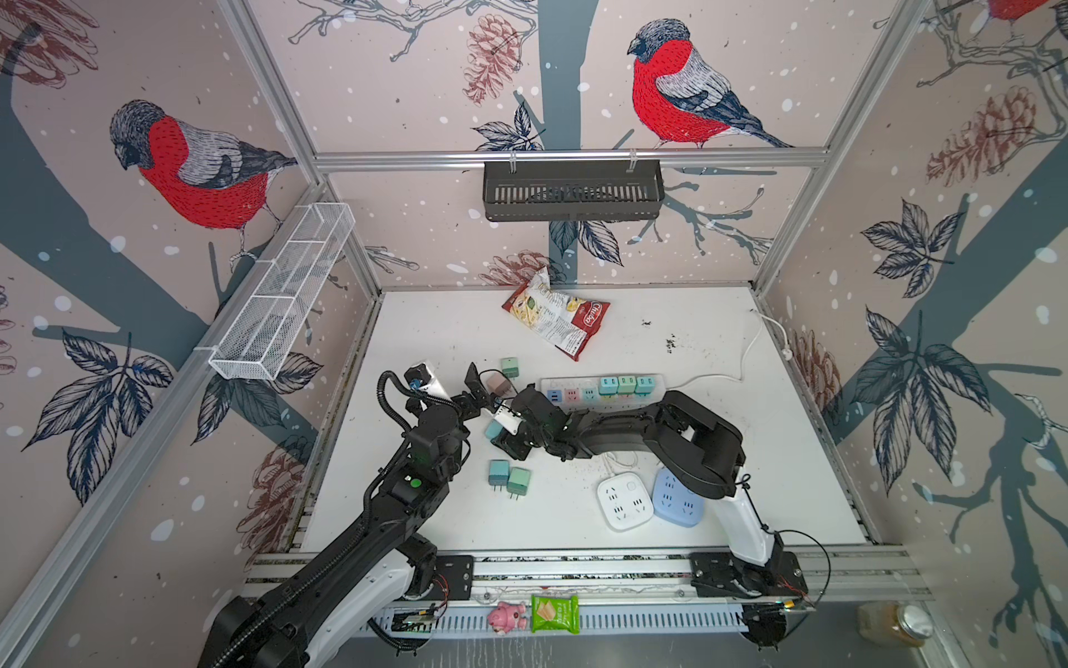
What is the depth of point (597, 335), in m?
1.094
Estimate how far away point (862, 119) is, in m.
0.858
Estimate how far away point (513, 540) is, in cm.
79.9
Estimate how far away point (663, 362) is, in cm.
106.7
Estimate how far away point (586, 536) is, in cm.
79.6
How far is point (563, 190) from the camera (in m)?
1.076
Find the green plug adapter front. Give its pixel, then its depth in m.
(519, 479), 0.849 m
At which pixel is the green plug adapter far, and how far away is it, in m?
(510, 366), 1.037 m
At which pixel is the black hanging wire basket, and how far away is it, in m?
(625, 188), 0.954 m
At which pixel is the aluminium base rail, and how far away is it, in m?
(617, 592), 0.737 m
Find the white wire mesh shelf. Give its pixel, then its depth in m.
(314, 234), 0.921 m
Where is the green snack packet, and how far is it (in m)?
(547, 613), 0.698 m
